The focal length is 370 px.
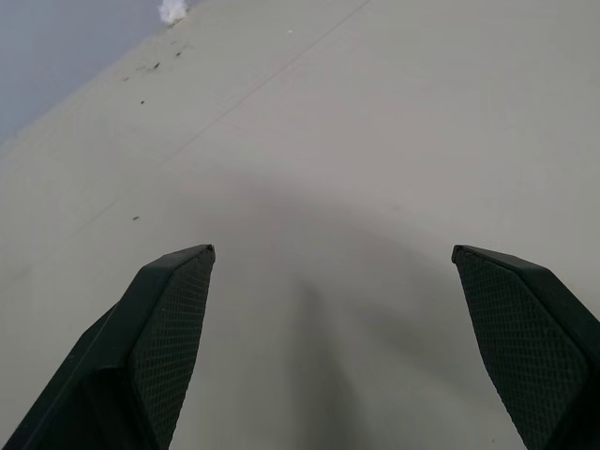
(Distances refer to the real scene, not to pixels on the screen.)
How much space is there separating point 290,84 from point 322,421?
0.232 metres

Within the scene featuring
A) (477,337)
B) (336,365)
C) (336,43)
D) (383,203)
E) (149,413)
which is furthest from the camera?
(336,43)

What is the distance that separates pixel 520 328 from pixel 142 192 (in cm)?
25.4

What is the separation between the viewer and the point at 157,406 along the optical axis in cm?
6.4

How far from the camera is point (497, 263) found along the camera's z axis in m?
0.081

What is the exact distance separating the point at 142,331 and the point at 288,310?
8.9cm

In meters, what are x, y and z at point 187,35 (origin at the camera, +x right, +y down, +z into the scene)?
(-0.148, -0.251, 0.482)

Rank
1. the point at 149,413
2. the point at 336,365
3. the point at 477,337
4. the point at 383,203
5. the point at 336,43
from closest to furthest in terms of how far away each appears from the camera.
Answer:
the point at 149,413 → the point at 477,337 → the point at 336,365 → the point at 383,203 → the point at 336,43

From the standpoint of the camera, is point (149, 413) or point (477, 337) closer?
point (149, 413)

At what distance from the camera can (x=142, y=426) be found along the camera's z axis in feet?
0.199

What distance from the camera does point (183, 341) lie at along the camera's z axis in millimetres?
76

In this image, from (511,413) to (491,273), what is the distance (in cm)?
2.9

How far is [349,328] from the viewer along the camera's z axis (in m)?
0.131

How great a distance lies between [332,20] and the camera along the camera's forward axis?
320 millimetres

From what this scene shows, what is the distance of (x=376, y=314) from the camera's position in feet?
0.419

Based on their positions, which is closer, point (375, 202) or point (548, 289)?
point (548, 289)

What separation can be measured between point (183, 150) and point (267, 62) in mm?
110

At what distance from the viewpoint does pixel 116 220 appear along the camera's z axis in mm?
257

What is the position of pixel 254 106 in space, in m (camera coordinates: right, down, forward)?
(-0.034, -0.090, 0.278)

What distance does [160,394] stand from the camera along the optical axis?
65 mm

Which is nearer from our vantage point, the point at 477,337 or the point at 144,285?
the point at 144,285

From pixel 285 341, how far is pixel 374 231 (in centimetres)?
5.7

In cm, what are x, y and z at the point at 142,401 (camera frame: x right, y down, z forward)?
(-2.5, 2.8, 6.0)
